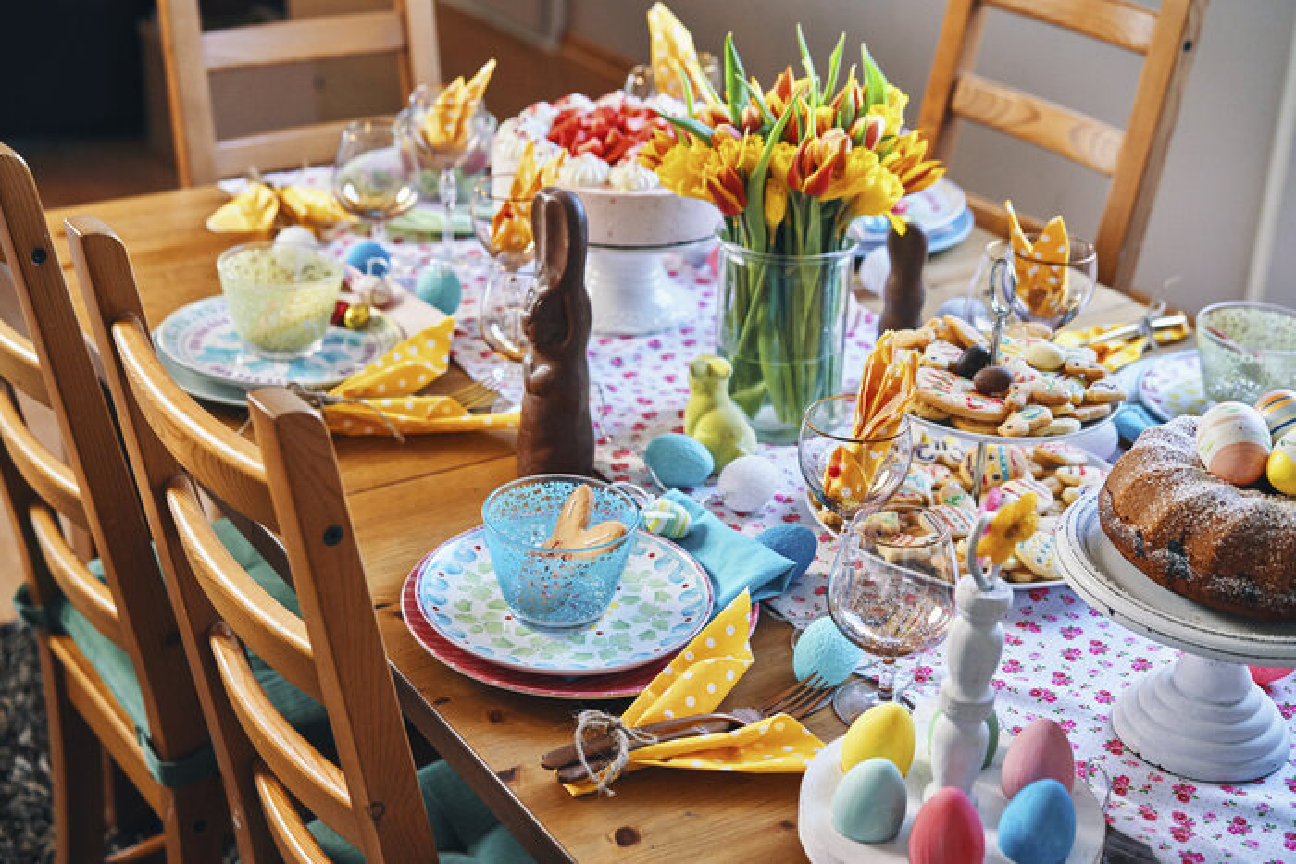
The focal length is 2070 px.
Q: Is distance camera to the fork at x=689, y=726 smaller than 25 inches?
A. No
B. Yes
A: A. No
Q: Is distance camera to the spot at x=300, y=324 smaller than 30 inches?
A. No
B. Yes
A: A. No
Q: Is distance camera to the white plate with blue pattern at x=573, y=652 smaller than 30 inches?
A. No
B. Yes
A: A. No
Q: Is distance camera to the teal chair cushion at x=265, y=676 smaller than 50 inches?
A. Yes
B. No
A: B. No
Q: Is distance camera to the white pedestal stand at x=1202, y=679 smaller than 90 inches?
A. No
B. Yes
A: B. Yes
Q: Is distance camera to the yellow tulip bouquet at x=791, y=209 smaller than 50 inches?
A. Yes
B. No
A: B. No
